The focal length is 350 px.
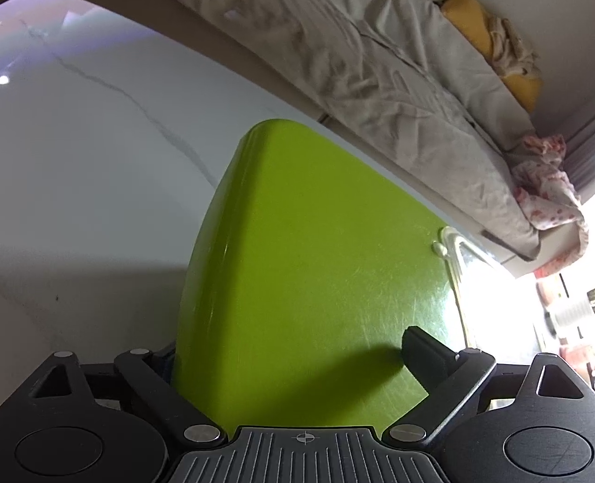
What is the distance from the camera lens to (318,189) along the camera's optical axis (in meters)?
0.167

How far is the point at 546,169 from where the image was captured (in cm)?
129.9

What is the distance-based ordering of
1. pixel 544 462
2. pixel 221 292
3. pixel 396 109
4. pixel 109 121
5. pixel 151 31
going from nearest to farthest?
1. pixel 544 462
2. pixel 221 292
3. pixel 109 121
4. pixel 151 31
5. pixel 396 109

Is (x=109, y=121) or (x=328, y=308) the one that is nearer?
(x=328, y=308)

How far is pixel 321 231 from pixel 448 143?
3.414 ft

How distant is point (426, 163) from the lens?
1.045 metres

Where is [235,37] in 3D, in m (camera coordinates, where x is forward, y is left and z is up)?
(0.768, 0.160, 0.518)

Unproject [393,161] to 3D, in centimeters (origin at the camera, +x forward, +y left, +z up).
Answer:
(103.8, -29.6, 25.2)

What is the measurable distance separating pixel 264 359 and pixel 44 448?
0.075 meters

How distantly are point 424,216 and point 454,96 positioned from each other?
1.520 m

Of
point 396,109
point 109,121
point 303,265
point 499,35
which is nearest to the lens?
point 303,265

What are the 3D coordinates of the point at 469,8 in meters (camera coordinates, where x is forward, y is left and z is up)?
(1.204, -0.787, 1.092)

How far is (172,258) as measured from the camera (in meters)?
0.281

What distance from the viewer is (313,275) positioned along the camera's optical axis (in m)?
0.139

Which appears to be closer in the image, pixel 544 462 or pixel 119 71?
pixel 544 462

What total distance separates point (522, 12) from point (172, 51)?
5.870ft

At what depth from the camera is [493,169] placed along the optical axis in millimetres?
1177

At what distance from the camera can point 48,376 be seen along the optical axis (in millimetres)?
72

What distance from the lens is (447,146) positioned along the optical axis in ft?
3.360

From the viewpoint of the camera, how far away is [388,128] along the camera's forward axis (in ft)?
3.170

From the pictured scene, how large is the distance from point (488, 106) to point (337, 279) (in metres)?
1.747

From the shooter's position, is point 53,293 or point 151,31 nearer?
point 53,293

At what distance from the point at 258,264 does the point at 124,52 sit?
1.358 feet
